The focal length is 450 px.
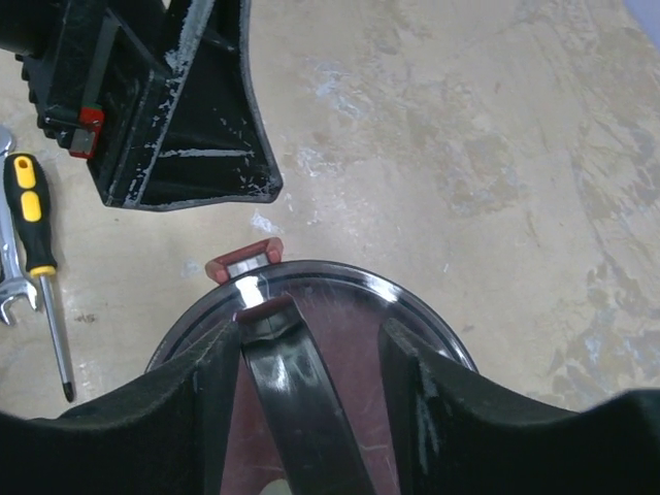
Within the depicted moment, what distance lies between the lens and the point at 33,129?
380mm

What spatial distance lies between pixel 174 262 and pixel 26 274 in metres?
0.115

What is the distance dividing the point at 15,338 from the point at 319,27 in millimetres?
383

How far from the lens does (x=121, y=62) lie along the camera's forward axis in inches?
5.75

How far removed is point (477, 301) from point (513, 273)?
42mm

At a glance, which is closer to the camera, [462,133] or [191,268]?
[191,268]

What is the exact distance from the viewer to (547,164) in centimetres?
42.4

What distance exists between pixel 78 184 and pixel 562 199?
428 millimetres

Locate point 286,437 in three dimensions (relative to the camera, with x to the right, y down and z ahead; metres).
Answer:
(-0.013, 0.058, 0.136)

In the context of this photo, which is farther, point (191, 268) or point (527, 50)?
point (527, 50)

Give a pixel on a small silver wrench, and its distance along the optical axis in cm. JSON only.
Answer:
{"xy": [0, 227], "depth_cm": 34.8}

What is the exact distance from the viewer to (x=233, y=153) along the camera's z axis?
18.2cm

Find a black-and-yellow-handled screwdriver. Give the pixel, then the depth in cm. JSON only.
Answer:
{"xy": [35, 238], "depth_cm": 33.6}

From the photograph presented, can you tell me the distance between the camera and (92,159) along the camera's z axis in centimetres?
16.1

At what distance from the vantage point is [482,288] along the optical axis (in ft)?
1.258

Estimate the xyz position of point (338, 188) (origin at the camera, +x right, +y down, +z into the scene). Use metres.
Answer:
(0.007, -0.052, 0.395)

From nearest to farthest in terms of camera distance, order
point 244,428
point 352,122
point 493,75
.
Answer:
point 244,428
point 352,122
point 493,75

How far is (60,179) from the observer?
371 millimetres

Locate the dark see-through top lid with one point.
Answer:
[365,285]

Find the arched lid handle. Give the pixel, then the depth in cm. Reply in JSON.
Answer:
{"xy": [288, 362], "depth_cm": 13.8}

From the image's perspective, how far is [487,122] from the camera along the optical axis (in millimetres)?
430
